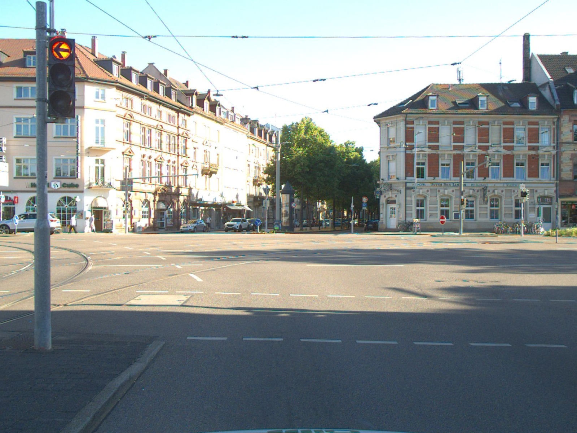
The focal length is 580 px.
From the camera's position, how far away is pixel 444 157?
191ft

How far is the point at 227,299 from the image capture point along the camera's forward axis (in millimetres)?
9913

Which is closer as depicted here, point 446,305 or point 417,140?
point 446,305

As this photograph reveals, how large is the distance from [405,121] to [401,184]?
6.05 meters

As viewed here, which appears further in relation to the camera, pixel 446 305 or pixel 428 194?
pixel 428 194

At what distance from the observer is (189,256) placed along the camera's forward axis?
19.4 meters

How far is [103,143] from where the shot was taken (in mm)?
58082

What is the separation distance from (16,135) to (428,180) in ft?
134

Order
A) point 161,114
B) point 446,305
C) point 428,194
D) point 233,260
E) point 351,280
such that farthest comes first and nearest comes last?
point 161,114 → point 428,194 → point 233,260 → point 351,280 → point 446,305

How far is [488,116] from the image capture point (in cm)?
5814

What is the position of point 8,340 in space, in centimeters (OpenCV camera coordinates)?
(-315, 133, 653)

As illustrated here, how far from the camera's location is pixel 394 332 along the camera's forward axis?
25.2 feet

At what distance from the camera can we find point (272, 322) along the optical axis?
801 centimetres

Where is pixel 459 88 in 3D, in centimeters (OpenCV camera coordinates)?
(1826, -1306, 6240)

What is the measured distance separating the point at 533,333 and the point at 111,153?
55267mm

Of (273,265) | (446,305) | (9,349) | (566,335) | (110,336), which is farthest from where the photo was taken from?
(273,265)

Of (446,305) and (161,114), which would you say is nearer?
(446,305)

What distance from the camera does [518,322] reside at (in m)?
8.57

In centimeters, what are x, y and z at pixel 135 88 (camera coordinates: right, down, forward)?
(-1632, -1300, 6172)

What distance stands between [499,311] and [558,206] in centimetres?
5431

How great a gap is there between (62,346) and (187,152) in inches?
2776

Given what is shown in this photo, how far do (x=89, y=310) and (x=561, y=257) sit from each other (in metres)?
17.3

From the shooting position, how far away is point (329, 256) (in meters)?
20.0
